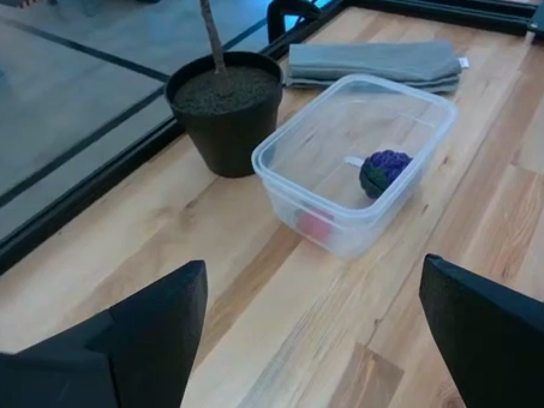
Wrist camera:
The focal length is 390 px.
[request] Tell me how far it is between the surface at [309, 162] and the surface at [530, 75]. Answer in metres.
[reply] 0.338
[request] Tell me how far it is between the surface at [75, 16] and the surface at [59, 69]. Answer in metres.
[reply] 0.878
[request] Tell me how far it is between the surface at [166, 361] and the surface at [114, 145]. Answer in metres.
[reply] 2.030
